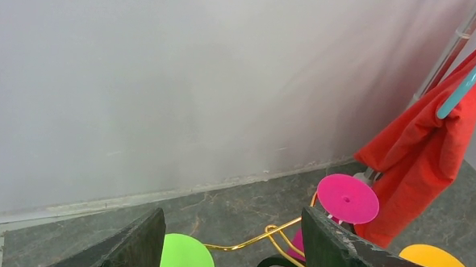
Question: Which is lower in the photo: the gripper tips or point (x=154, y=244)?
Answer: point (x=154, y=244)

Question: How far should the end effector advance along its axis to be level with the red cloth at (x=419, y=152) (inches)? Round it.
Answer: 10 inches

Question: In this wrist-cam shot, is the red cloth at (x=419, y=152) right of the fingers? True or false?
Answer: true

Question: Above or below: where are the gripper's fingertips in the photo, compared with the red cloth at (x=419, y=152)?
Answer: below

